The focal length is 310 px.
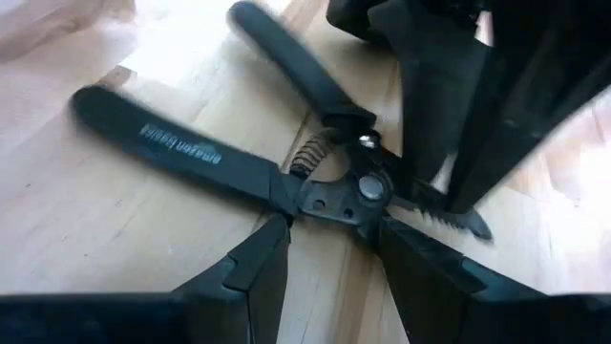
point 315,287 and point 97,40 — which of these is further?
point 97,40

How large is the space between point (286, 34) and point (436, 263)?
0.110m

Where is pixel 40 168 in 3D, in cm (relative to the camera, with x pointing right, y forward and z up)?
(-8.7, 10.0, 0.2)

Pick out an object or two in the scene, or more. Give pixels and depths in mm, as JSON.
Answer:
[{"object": "dark pliers", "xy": [325, 186], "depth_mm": 111}]

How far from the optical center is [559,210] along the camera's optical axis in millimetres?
143

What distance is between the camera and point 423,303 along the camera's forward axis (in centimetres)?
7.5

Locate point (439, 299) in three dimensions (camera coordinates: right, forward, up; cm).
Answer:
(2.9, 6.7, -2.7)

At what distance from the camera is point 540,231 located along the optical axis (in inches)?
5.25

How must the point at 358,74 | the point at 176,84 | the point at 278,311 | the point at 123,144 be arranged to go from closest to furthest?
the point at 278,311 → the point at 123,144 → the point at 176,84 → the point at 358,74

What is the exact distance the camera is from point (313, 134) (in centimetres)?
12.8

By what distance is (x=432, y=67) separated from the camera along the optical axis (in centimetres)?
9.7

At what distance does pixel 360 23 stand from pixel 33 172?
0.136m

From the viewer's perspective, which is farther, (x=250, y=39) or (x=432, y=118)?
(x=250, y=39)

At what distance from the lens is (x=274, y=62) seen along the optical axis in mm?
131

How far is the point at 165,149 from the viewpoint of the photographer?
0.109 metres

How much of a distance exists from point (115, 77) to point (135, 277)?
8.1 centimetres

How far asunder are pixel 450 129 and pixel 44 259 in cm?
12.9

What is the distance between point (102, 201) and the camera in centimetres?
10.0
